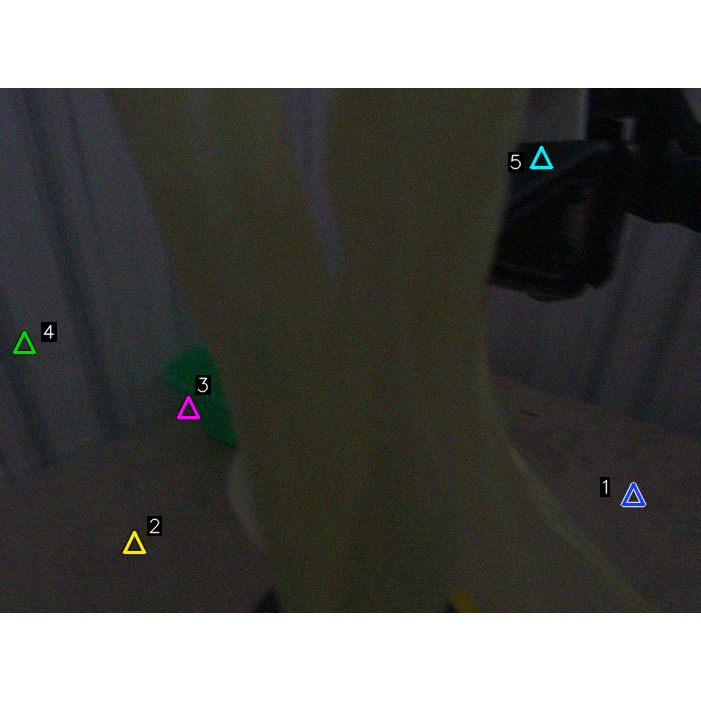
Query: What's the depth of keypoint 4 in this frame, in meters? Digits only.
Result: 0.488
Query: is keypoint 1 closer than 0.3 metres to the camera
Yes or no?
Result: no
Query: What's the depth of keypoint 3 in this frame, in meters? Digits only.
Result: 0.636
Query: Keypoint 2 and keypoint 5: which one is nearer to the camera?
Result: keypoint 5
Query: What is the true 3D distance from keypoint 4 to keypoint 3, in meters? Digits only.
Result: 0.223
